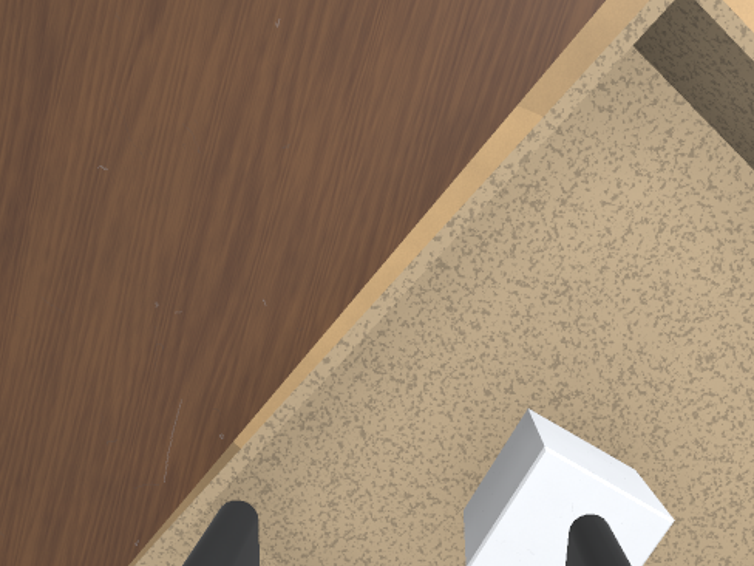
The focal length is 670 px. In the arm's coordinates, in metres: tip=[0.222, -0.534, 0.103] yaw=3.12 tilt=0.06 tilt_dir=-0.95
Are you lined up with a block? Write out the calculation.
Block: pixel (544, 508)
Where the gripper would land: (431, 392)
Gap right in the picture ≈ 0.042 m
Gap up in the picture ≈ -0.026 m
Picture right, in the arm's axes = (cos(yaw), sin(yaw)) = (cos(3.12), sin(3.12)) = (-1.000, 0.022)
Picture up, in the arm's axes = (-sin(yaw), cos(yaw)) = (-0.022, -1.000)
Move = gap right × picture right + gap up × picture up = 0.042 × (-1.000, 0.022) + (-0.026) × (-0.022, -1.000) = (-0.041, 0.027) m
Target = tip + move = (0.222, -0.534) + (-0.041, 0.027) = (0.181, -0.507) m
Distance to move = √((-0.041)² + 0.027²) = 0.049 m
Lined up (within 0.02 m)? 0.049 ≥ 0.02, so no
